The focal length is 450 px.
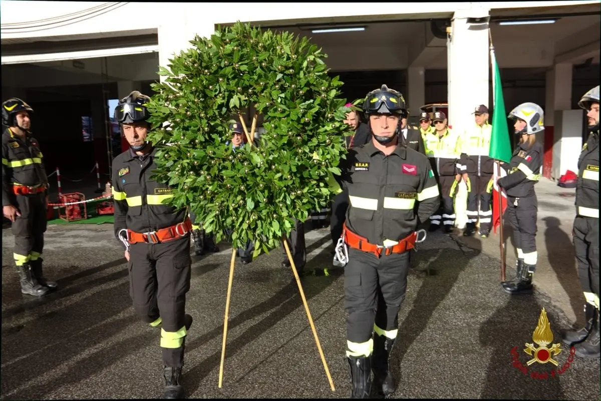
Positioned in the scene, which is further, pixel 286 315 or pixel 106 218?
pixel 106 218

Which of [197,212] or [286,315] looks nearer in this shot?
[197,212]

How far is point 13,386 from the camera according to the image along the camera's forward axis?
12.1 feet

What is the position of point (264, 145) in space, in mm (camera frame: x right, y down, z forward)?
(-267, -407, 3324)

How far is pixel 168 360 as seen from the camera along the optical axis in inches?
138

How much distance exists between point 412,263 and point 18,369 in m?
4.99

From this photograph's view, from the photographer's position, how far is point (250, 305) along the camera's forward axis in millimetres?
5309

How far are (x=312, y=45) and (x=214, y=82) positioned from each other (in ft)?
2.52

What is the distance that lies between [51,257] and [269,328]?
16.1 ft

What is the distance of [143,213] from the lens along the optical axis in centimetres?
366

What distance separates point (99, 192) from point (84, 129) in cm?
1429

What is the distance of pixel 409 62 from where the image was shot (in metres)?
15.3

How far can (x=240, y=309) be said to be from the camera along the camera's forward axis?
520 cm

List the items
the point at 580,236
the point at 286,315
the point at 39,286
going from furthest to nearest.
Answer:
the point at 39,286, the point at 286,315, the point at 580,236

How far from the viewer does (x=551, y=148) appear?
15.4 m

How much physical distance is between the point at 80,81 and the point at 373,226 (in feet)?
58.1

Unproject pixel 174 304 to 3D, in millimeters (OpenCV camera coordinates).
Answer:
(-987, 810, 3539)

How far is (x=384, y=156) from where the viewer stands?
11.2ft

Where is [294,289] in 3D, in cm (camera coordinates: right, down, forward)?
(-7, 114, 577)

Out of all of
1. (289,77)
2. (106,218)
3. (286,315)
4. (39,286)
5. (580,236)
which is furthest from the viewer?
(106,218)

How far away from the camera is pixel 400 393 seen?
343 cm

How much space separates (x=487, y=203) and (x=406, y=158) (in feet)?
18.6

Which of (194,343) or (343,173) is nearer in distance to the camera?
(343,173)
